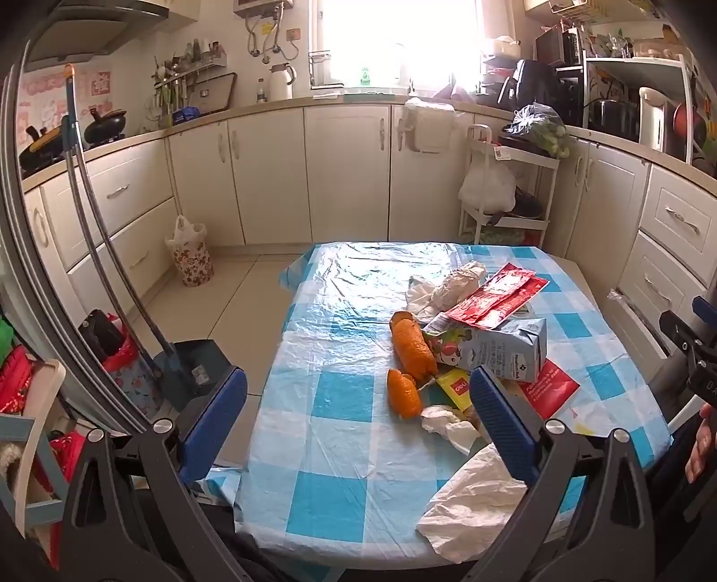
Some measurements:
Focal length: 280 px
1. Tell me how far it is between the red wrapper at 498,298 and the red card at 554,385. Use a full sentence.
Measured in 3D, the distance from the red wrapper at 498,298 to the red card at 554,385 is 117 millimeters.
2. Estimate the camera's range to the light blue carton at 507,347. Use a full sentence.
The light blue carton at 507,347 has a depth from the camera of 208 millimeters.
3. Less than 700 millimeters from the camera: is that where the floral bin at 191,258 is? (yes/no)
No.
4. What's the straight distance from the yellow packet at 457,388 over to the floral bin at 191,258? Use a full sentence.
Measured in 3D, the distance from the yellow packet at 457,388 to the floral bin at 191,258 is 1237 millimeters.
5. Work out how far the light blue carton at 507,347 is from the blue-checked table at 341,394. Use a full sentence.
Measured point to point, the light blue carton at 507,347 and the blue-checked table at 341,394 are 159 millimeters apart.
6. Please give distance of the white plastic sheet at 471,502 from the spot at 237,154. Use a full sentence.
Going straight from the white plastic sheet at 471,502 to the spot at 237,154 covers 1366 millimeters.
7. Straight-line distance, the spot at 136,274 to the spot at 265,117? Use a full sentence.
The straight-line distance between the spot at 136,274 and the spot at 265,117 is 892 millimeters.
